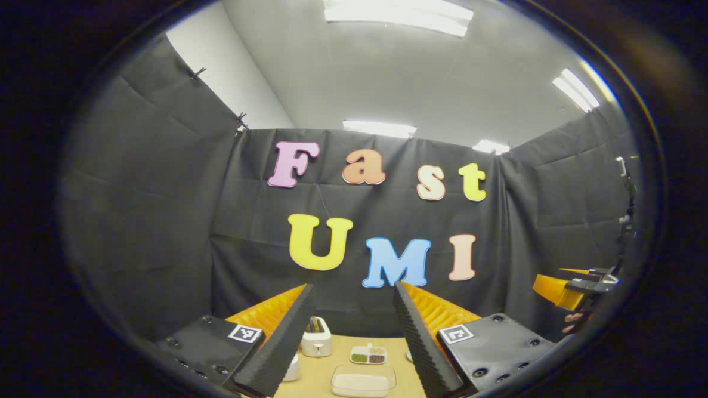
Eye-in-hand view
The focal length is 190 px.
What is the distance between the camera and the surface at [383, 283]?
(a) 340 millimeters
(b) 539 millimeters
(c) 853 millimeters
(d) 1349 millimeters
c
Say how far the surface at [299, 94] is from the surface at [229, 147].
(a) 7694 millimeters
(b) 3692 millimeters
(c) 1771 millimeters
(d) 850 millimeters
c
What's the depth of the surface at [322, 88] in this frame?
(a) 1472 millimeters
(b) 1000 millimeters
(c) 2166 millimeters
c
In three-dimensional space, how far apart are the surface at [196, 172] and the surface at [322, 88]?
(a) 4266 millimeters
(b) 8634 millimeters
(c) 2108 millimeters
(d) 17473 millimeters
c
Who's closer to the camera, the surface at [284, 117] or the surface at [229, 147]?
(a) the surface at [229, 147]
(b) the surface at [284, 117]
a
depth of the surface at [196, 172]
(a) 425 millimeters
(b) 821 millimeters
b
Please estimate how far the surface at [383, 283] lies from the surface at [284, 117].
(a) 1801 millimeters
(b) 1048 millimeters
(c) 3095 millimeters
c
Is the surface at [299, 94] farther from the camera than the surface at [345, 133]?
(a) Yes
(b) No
a
